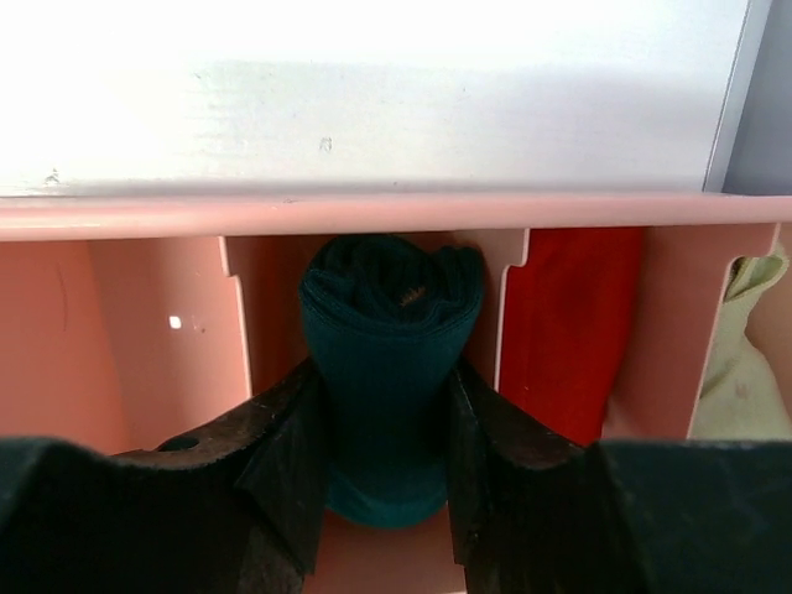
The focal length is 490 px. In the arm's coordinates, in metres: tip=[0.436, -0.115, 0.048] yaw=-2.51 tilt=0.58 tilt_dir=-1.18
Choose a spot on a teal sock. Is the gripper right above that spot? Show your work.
Teal sock: at (391, 308)
Where the gripper would land: (388, 354)
Error right in the image ≈ -0.002 m
Error up in the image ≈ 0.025 m
Image right, in the arm's axes = (cos(yaw), sin(yaw)) = (cos(-2.51), sin(-2.51)) = (-0.807, -0.590)
Image up, in the arm's axes = (-sin(yaw), cos(yaw)) = (0.590, -0.807)
Move = error right × image right + error up × image up = -0.002 × (-0.807, -0.590) + 0.025 × (0.590, -0.807) = (0.016, -0.019) m
New position = tip + move = (0.436, -0.115) + (0.016, -0.019) = (0.452, -0.134) m
Length of the move = √(0.016² + (-0.019)²) = 0.025 m
Lined up (within 0.02 m)? 0.025 ≥ 0.02, so no
